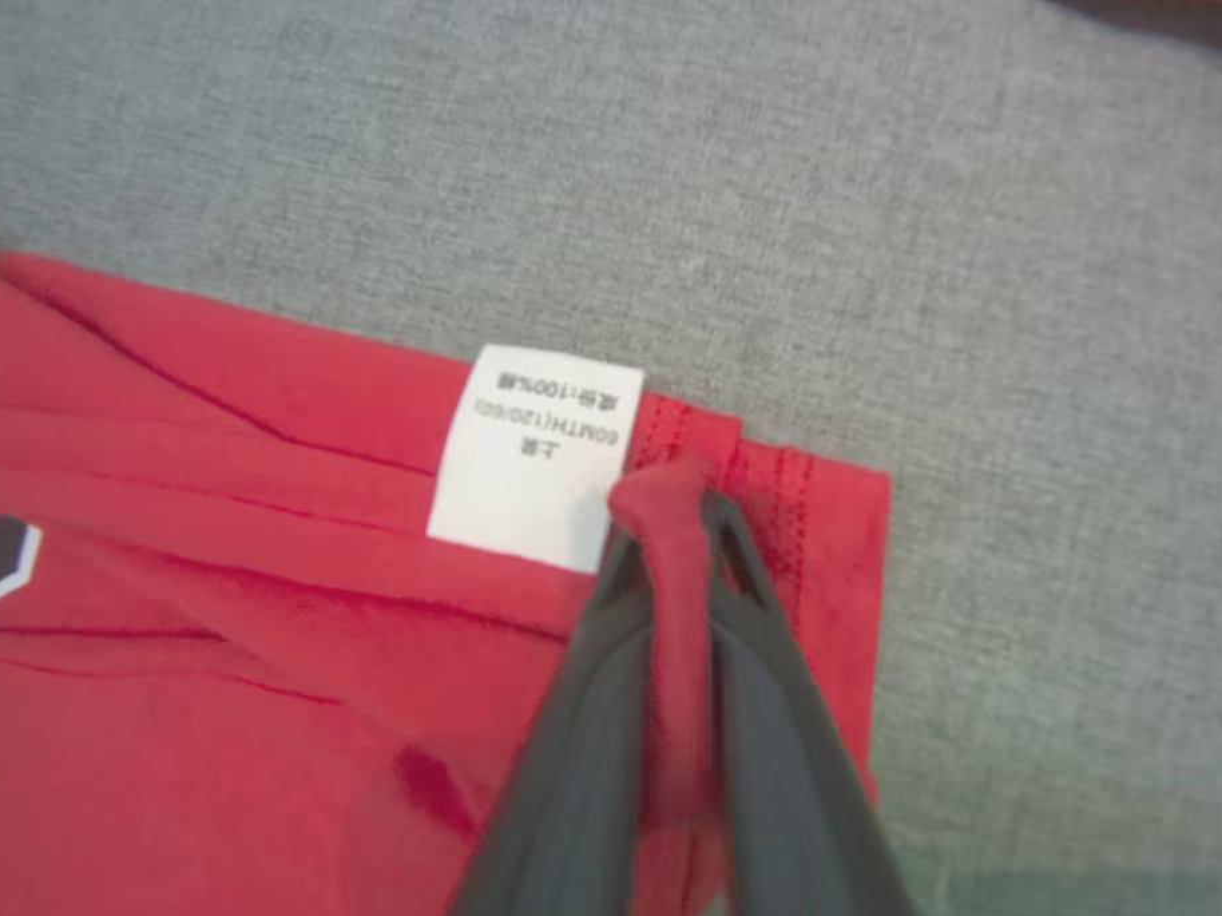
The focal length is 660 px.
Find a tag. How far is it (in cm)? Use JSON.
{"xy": [540, 453], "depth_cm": 9.9}
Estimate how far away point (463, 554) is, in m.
0.10
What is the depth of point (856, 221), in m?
0.11
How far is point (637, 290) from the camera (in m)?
0.11
